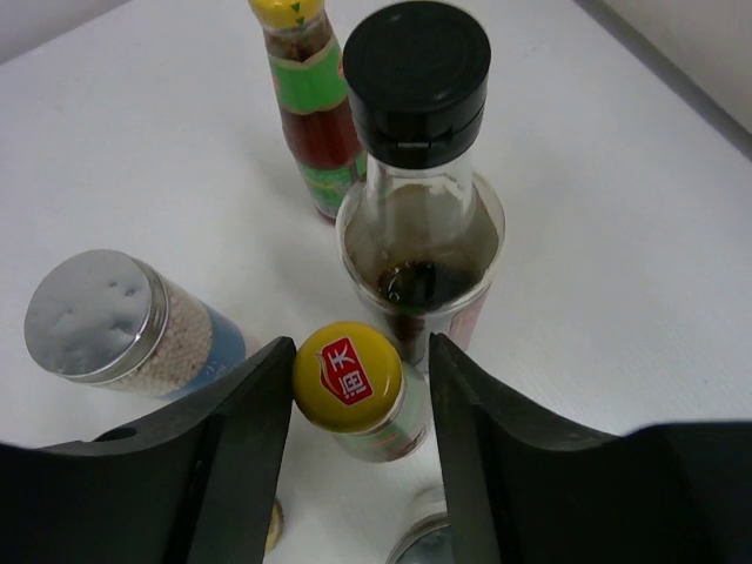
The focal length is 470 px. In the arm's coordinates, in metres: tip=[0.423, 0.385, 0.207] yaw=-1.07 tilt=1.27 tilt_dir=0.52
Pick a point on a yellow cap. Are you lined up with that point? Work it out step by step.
Yellow cap: at (348, 367)
Going straight down, the gripper lands at: (362, 345)
Gap right in the picture ≈ -0.002 m
Gap up in the picture ≈ -0.010 m
Picture right, in the arm's axes = (cos(yaw), sin(yaw)) = (cos(-1.07), sin(-1.07)) = (0.480, -0.877)
Picture up, in the arm's axes = (-sin(yaw), cos(yaw)) = (0.877, 0.480)
Move = gap right × picture right + gap up × picture up = -0.002 × (0.480, -0.877) + (-0.010) × (0.877, 0.480) = (-0.010, -0.003) m
New position = tip + move = (0.423, 0.385) + (-0.010, -0.003) = (0.413, 0.382) m
Distance to move = √((-0.010)² + (-0.003)²) = 0.010 m
Lined up (within 0.02 m)? 0.010 < 0.02, so yes
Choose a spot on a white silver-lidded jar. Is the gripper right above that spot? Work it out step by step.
White silver-lidded jar: at (424, 543)
Going straight down, the gripper lands at: (362, 345)
Gap right in the picture ≈ 0.017 m
Gap up in the picture ≈ -0.060 m
Picture right, in the arm's axes = (cos(yaw), sin(yaw)) = (cos(-1.07), sin(-1.07)) = (0.480, -0.877)
Picture up, in the arm's axes = (-sin(yaw), cos(yaw)) = (0.877, 0.480)
Move = gap right × picture right + gap up × picture up = 0.017 × (0.480, -0.877) + (-0.060) × (0.877, 0.480) = (-0.044, -0.044) m
New position = tip + move = (0.423, 0.385) + (-0.044, -0.044) = (0.379, 0.341) m
Distance to move = √((-0.044)² + (-0.044)²) = 0.062 m
Lined up (within 0.02 m)? 0.062 ≥ 0.02, so no
